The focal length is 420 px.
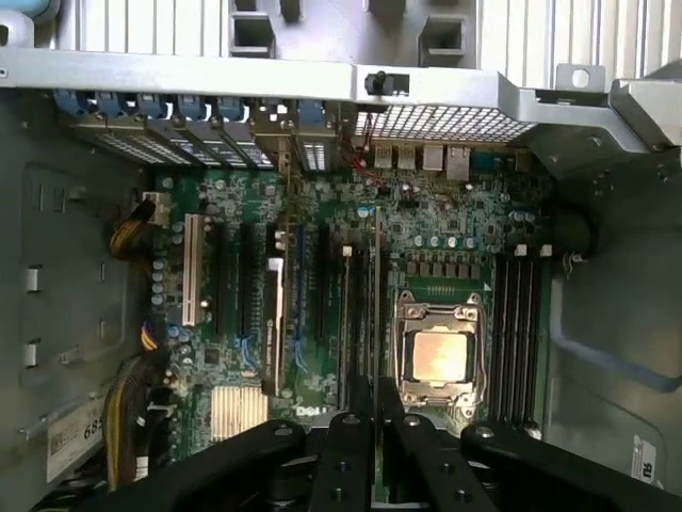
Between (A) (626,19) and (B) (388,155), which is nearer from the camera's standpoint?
(B) (388,155)

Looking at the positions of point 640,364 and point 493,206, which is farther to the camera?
point 493,206

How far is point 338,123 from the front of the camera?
22.6 centimetres

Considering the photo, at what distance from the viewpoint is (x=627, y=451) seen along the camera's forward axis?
9.72 inches

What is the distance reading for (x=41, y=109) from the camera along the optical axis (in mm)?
209

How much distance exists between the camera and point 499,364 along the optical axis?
1.116 ft

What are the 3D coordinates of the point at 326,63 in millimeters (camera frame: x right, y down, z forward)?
(-6, -87, 183)

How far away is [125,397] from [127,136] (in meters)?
0.156

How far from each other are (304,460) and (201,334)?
0.851 ft

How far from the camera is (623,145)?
204 millimetres

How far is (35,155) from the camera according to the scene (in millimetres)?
209

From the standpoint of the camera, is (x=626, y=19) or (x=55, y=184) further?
(x=626, y=19)

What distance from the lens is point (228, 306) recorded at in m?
0.336

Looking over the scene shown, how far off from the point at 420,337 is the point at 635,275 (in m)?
0.151

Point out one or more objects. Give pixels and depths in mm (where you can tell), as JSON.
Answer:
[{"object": "ram", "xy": [375, 308]}, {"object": "CPU socket", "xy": [440, 354], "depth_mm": 333}]

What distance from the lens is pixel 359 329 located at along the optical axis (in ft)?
1.100

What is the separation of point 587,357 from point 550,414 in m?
0.073

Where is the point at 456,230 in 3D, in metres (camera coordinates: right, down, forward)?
(0.094, -0.024, 0.338)
